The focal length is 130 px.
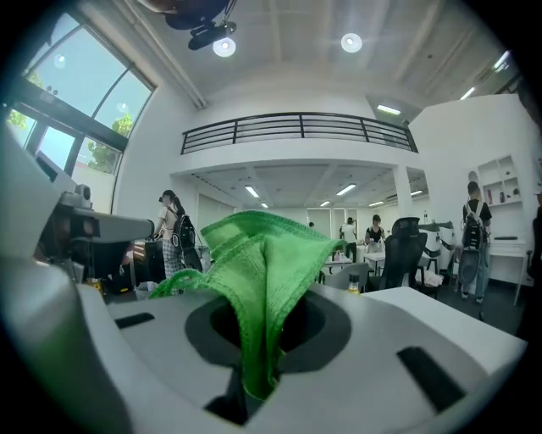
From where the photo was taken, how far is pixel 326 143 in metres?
2.136

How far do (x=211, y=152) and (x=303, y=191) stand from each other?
3519 mm

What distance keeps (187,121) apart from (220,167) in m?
2.173

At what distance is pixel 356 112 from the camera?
7.739 ft

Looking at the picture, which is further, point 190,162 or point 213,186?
point 213,186

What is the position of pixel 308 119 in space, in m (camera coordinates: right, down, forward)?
(0.856, -2.164, 2.410)

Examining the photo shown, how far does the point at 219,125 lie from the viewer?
2695 mm

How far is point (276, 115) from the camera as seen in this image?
8.146 feet

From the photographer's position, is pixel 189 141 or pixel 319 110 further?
pixel 189 141

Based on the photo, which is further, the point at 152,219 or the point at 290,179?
the point at 290,179

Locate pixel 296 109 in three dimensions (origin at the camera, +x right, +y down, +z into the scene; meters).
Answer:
(0.633, -2.547, 2.533)

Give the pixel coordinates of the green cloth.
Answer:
(258, 280)

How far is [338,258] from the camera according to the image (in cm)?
206.9

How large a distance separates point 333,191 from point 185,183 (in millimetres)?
5125

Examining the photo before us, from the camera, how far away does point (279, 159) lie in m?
2.246

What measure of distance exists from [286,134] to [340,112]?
5.161ft

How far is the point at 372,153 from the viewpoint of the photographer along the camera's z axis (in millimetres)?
2002

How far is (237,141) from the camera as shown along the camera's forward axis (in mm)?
2637
